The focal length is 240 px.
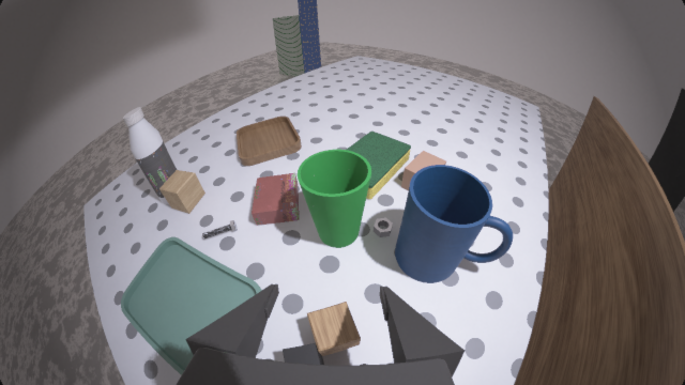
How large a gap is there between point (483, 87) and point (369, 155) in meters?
0.607

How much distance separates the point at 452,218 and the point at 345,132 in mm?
262

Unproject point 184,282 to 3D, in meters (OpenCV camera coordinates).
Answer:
(-0.178, 0.102, 0.220)

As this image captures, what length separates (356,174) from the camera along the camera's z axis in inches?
9.42

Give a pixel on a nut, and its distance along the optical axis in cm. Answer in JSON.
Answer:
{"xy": [384, 224], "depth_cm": 27.4}

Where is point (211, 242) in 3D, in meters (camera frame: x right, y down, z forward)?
(-0.161, 0.061, 0.265)

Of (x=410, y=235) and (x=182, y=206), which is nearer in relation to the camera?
(x=410, y=235)

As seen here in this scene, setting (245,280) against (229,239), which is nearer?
(245,280)

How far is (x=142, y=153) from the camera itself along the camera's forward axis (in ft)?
0.814

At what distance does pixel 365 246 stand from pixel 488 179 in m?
0.229

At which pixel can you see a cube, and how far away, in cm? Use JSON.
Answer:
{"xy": [334, 328], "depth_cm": 16.5}

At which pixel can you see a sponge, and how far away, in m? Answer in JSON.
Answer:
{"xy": [381, 158], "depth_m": 0.326}

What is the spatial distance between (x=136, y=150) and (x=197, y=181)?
4.08 inches

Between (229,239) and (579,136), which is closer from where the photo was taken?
(229,239)

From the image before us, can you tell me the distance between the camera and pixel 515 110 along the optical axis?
53.0 cm

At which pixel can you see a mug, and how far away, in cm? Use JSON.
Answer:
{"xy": [437, 239], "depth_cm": 17.3}

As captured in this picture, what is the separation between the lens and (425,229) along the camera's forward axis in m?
0.176

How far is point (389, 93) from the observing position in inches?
22.46

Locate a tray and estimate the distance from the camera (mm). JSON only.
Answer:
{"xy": [181, 297], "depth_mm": 206}

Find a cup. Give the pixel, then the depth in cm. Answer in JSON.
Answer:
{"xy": [335, 208], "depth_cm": 20.1}

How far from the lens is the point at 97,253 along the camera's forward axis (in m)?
0.238

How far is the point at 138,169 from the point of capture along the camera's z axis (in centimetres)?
39.2

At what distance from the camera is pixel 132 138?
0.769 feet
